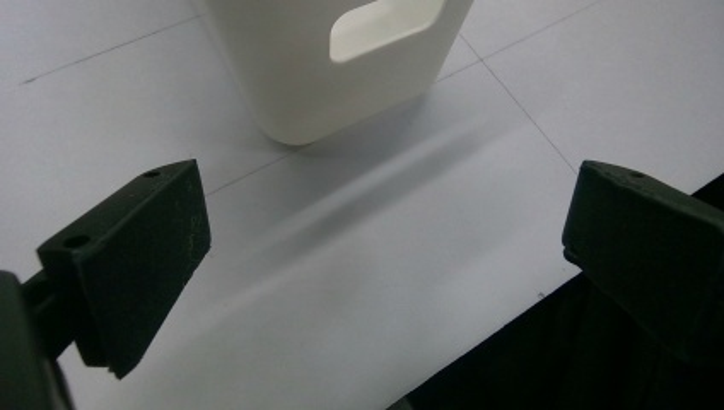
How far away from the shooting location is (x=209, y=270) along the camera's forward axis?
0.480 ft

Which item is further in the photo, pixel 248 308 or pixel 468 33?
pixel 468 33

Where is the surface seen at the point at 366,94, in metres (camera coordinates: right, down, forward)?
(0.002, -0.043, 0.144)

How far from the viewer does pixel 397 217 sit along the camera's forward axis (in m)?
0.158

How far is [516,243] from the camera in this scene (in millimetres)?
157

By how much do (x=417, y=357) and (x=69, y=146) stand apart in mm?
172

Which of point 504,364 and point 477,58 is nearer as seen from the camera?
point 504,364

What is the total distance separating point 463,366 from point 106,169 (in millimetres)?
167

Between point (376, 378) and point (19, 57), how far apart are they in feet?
0.712

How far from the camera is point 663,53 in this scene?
0.197m

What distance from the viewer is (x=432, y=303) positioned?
147 millimetres

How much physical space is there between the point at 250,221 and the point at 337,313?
0.171 ft

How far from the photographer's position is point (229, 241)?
0.151 metres

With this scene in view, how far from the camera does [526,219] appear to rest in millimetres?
161

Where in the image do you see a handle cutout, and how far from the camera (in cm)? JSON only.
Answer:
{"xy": [381, 28], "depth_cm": 18.8}

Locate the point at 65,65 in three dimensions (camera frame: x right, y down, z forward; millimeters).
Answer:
(-140, -66, 174)

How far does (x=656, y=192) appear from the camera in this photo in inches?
2.65
